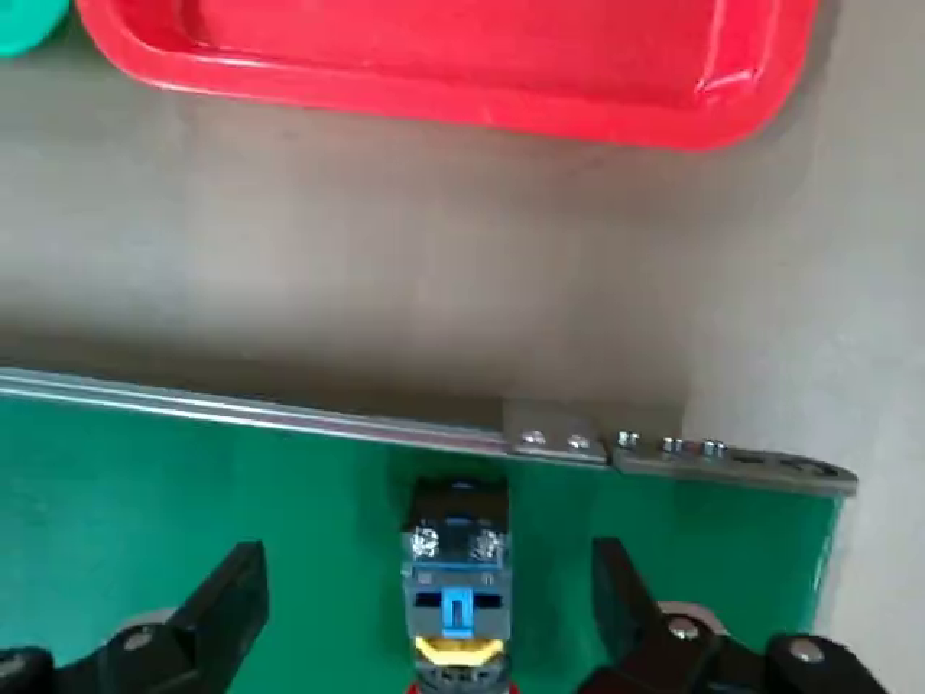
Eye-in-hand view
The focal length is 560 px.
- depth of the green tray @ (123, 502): 0.19 m
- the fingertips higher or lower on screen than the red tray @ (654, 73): lower
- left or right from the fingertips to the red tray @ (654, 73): right
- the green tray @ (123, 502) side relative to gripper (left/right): left
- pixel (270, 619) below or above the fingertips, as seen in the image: below
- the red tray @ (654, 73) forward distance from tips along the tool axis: 0.09 m
